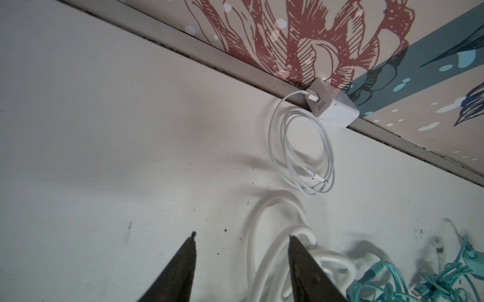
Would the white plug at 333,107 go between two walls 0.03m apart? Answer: no
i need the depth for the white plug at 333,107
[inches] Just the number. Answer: 8.0
